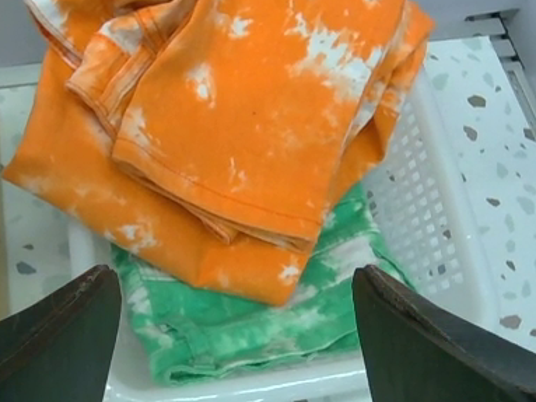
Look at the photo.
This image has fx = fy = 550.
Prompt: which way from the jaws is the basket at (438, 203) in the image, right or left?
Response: right

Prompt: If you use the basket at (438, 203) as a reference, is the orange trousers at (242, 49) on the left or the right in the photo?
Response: left

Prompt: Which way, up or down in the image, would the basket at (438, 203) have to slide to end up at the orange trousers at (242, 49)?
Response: up

